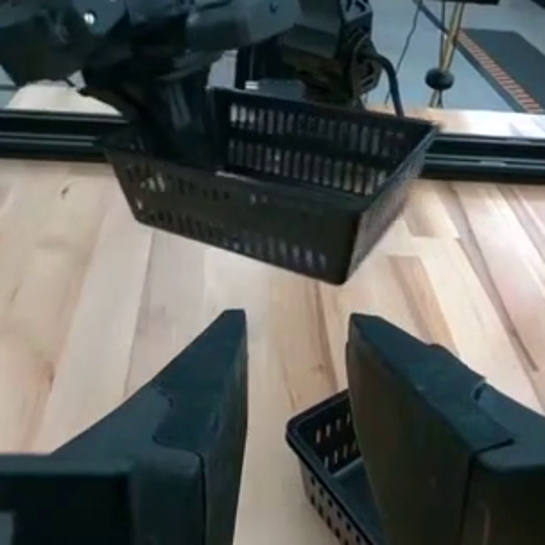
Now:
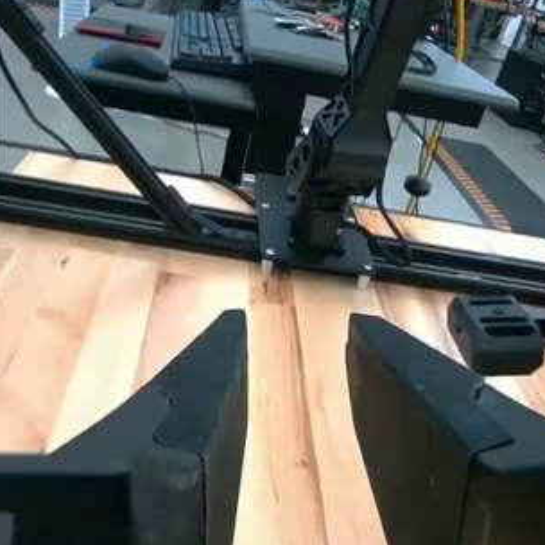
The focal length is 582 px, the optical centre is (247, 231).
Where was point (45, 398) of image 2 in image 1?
[52, 327]
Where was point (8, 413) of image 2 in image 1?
[15, 345]
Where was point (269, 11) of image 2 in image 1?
out of view
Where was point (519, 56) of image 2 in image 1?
out of view
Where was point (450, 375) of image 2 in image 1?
on the gripper
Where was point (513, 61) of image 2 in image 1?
out of view
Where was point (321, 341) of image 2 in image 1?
hidden
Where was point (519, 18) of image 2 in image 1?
out of view
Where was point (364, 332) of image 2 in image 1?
on the gripper
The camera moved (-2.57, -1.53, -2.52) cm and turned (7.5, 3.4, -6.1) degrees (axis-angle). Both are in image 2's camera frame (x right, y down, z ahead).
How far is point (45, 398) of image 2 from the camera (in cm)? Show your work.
In image 1: (52, 327)
Lens distortion: small
Without the rotation = (52, 327) rotated by (-7.5, -3.4, 6.1) degrees = (-7, 386)
Disparity in x = -7 - 45 = -52 px
Pixels from centre = -7 - 247 = -254 px
Depth = (focal length * move right - pixels from centre * move ahead) / disparity = (582 * (-2.57) - (-254) * (-2.52)) / (-52) = (-1495.74 - 640.08) / (-52) = -2135.82 / (-52) = 41.1 cm
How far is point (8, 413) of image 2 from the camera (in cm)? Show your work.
In image 1: (15, 345)
Lens distortion: small
Without the rotation = (15, 345) rotated by (-7.5, -3.4, 6.1) degrees = (-50, 402)
Disparity in x = -50 - 8 = -58 px
Pixels from centre = -50 - 247 = -297 px
Depth = (focal length * move right - pixels from centre * move ahead) / disparity = (582 * (-2.57) - (-297) * (-2.52)) / (-58) = (-1495.74 - 748.44) / (-58) = -2244.18 / (-58) = 38.7 cm
